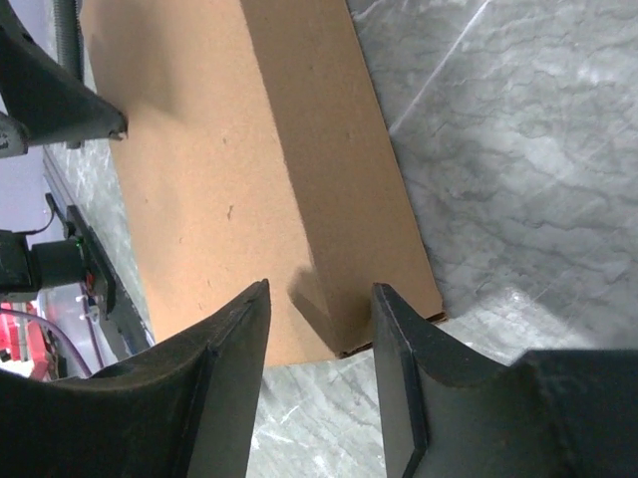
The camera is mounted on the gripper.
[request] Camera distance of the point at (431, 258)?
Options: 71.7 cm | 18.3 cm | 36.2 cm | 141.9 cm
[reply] 18.3 cm
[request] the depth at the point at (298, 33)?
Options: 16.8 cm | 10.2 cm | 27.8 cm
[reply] 16.8 cm
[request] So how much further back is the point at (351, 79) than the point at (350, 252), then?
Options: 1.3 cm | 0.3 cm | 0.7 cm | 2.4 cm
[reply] 2.4 cm
